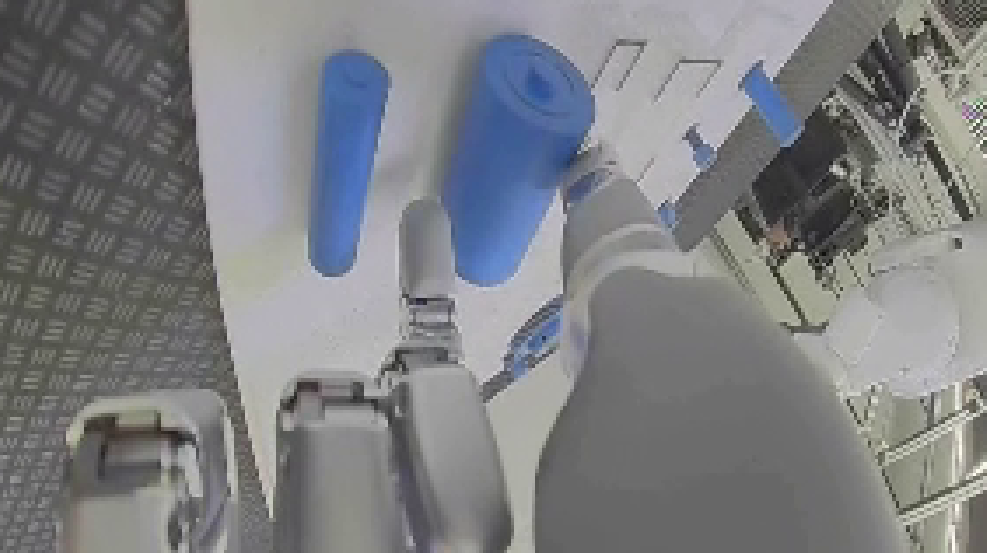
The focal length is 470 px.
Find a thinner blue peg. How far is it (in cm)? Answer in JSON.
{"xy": [351, 152], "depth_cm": 9.4}
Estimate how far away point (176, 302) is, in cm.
11.1
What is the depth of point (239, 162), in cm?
9.2
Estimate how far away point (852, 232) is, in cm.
172.1
